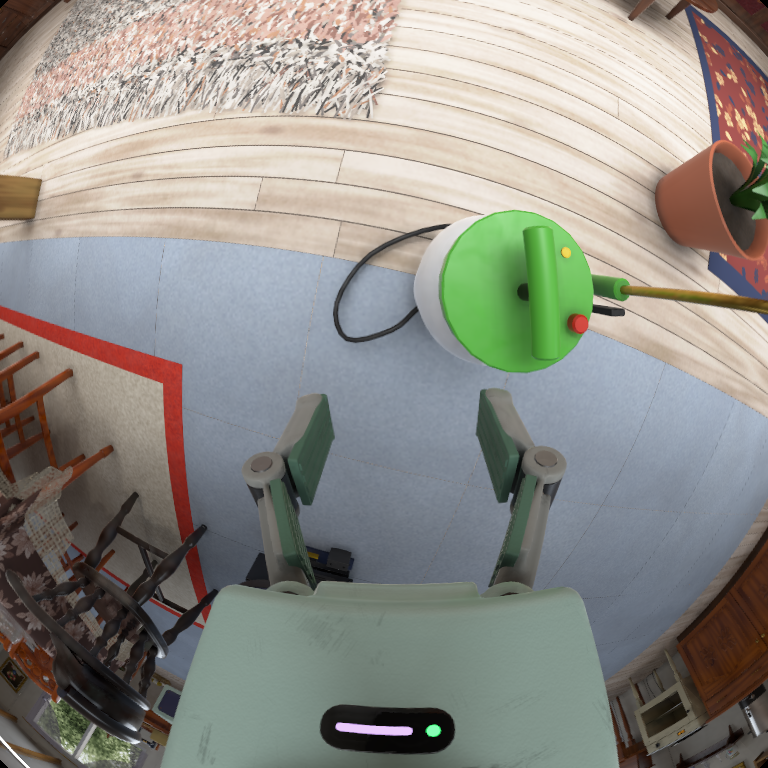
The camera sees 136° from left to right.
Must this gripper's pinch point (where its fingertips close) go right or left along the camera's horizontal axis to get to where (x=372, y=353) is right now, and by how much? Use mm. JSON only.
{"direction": "left", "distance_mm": 36}

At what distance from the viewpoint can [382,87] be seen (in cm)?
56.5

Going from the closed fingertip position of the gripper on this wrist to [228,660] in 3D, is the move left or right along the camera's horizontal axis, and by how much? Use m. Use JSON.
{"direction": "left", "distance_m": 0.034}

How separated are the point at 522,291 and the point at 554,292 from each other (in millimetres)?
41

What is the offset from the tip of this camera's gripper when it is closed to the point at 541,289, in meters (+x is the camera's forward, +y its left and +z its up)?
(0.072, -0.104, 0.086)

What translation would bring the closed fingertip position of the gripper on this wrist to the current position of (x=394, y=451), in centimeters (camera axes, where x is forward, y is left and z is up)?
(70.6, -1.9, -15.9)

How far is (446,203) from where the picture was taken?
25.75 inches

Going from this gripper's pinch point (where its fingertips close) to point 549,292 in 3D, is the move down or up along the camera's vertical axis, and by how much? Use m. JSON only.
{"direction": "up", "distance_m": 0.084}

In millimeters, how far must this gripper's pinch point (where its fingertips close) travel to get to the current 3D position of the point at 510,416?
44

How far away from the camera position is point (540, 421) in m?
0.784

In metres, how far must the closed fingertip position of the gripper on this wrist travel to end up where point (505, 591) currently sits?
0.084

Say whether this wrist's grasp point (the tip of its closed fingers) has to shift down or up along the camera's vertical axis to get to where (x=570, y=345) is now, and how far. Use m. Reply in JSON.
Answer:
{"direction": "up", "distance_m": 0.055}

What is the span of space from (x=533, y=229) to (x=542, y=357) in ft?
0.310

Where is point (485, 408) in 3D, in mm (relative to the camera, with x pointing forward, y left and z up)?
(125, -41, -10)

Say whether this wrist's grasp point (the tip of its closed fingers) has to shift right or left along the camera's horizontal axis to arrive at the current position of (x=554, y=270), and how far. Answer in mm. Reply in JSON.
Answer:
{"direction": "right", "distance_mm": 114}

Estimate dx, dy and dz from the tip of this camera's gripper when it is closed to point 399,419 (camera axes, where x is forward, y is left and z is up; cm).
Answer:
(67.8, -3.1, -7.1)

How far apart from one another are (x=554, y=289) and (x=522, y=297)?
0.045 m

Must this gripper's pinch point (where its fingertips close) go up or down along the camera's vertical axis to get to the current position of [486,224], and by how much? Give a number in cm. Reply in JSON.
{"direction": "up", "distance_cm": 15.5}

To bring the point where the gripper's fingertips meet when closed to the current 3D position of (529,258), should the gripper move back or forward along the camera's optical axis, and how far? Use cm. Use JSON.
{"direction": "forward", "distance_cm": 7.2}

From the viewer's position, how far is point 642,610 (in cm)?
103.9
